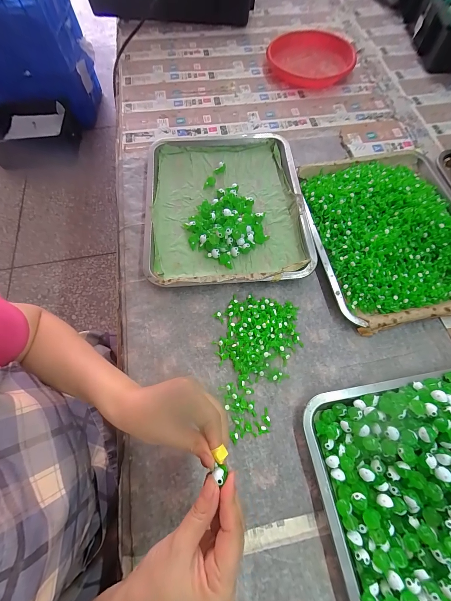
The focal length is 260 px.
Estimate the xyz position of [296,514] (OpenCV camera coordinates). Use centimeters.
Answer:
(7.9, 23.9, 29.2)

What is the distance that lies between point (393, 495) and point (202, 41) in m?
0.956

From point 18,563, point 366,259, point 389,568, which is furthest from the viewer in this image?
point 366,259

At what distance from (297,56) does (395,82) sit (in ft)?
0.740

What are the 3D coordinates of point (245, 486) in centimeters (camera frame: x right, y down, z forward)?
(2.4, 21.4, 30.2)

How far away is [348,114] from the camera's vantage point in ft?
1.770

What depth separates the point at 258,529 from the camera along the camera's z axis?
0.942 ft

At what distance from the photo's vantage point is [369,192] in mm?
414

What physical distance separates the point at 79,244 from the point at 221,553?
1.403 meters

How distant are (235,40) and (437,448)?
35.34 inches

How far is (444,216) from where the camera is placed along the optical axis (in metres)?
0.390

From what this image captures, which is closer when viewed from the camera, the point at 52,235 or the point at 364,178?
the point at 364,178

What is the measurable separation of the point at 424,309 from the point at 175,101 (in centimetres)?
62.6

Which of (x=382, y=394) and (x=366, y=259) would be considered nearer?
(x=382, y=394)

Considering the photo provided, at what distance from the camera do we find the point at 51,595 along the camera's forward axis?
7.92 inches

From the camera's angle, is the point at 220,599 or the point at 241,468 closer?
the point at 220,599

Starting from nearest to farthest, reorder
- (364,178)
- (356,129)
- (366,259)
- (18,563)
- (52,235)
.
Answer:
1. (18,563)
2. (366,259)
3. (364,178)
4. (356,129)
5. (52,235)

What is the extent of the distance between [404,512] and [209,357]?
0.267 metres

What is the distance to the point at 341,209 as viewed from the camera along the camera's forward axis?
411mm

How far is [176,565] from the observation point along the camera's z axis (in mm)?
189

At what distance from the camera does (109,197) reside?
1.409 metres

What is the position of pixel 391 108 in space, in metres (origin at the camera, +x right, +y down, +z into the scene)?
(0.348, -0.403, 0.548)

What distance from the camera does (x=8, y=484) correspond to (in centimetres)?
18.9
